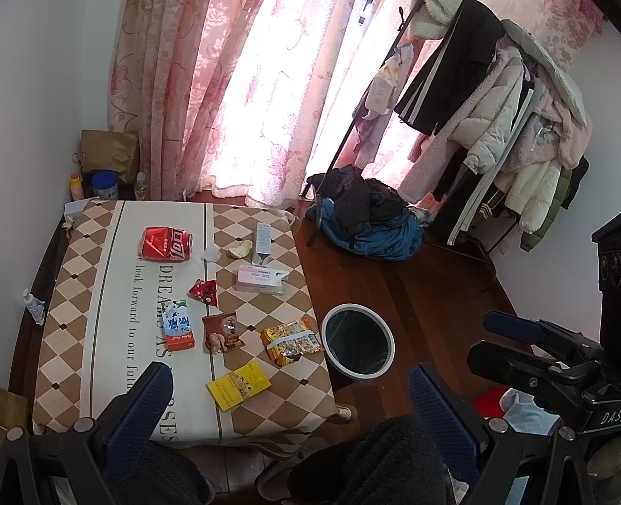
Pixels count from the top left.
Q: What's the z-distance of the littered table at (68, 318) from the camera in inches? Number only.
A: 15.3
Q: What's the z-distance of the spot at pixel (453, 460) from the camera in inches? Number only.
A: 2.6
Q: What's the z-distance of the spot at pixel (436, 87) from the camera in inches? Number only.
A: 37.8
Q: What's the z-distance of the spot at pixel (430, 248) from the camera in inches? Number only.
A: 72.2
